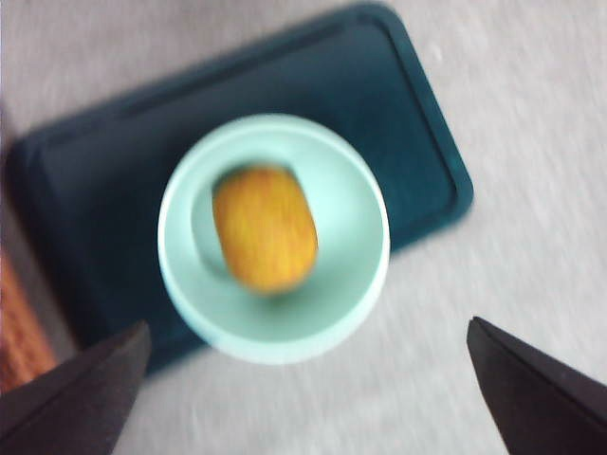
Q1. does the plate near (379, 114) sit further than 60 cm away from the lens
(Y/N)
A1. N

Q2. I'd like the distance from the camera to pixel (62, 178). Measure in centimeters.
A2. It's about 26.4 cm away.

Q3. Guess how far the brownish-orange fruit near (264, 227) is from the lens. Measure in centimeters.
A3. 23.9 cm, roughly.

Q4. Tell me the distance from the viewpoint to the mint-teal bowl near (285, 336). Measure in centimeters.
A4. Maybe 23.9 cm.

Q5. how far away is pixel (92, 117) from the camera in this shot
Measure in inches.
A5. Looks like 10.6 in.

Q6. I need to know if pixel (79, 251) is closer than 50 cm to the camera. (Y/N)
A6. Y

